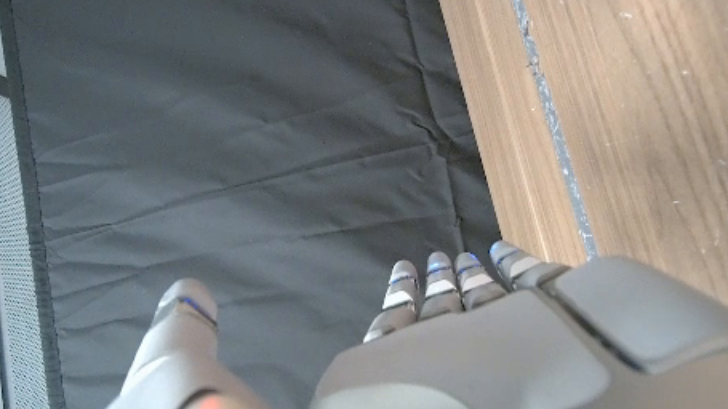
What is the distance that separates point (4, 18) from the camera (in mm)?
764

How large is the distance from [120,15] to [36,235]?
40.6 centimetres

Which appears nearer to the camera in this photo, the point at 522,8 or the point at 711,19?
the point at 711,19

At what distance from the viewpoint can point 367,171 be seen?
0.581 metres

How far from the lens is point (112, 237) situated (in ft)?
2.171

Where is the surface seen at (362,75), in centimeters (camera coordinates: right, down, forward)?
(0.0, -19.4, 60.1)

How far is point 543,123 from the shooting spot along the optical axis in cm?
28.4

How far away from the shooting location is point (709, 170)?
134mm

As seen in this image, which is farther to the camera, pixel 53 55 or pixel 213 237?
pixel 53 55

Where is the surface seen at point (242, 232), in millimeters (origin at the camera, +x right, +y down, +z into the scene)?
(-203, 45, 612)

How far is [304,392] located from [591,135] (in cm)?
52.6

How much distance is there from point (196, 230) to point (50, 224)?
0.294 meters

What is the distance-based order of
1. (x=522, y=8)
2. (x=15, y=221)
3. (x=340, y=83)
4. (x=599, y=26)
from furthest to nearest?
(x=15, y=221) → (x=340, y=83) → (x=522, y=8) → (x=599, y=26)

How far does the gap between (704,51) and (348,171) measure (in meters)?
0.484

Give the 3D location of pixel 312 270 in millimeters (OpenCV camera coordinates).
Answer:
(-82, 101, 581)

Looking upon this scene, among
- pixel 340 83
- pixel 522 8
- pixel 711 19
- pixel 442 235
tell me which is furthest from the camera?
pixel 340 83

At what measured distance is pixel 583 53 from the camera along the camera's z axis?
204 mm

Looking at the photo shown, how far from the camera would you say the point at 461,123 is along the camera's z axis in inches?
21.98

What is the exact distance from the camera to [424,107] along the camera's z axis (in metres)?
0.575

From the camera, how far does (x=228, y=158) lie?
2.071 ft

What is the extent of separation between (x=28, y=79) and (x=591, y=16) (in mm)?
945

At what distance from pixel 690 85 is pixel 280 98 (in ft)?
1.876

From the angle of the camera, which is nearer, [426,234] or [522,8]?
[522,8]
